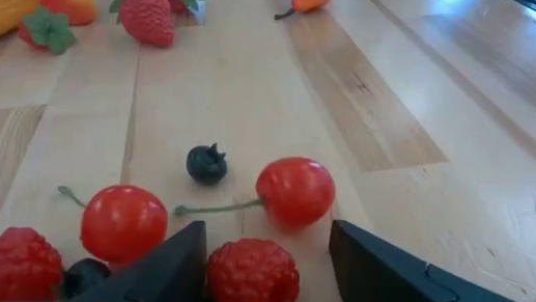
Facing the camera, which way do I nudge the strawberry located at 45,30 so it gets nearer the red raspberry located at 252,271, my left or right?
Left
Would a person facing the camera see the red raspberry to the left of the strawberry located at 45,30?
Yes
If the two were slid sideways, each keeping its distance from the camera, until they overlapped in the picture, which of the red raspberry or the strawberry located at 45,30 would be partly hidden?
The strawberry
If the picture were flipped upside down, would the red raspberry be below the strawberry located at 45,30?
No
